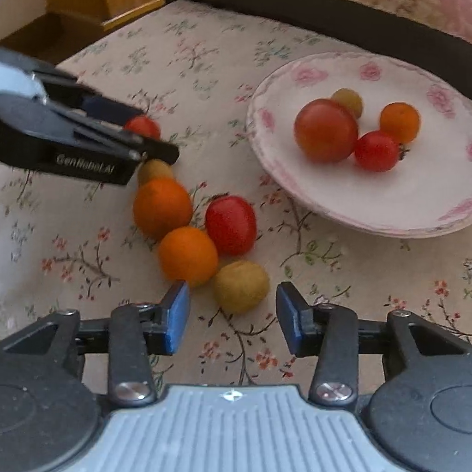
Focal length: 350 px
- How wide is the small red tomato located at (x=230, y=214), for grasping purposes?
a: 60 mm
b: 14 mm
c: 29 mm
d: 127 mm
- c
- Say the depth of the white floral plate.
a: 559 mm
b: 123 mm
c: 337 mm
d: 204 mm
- d
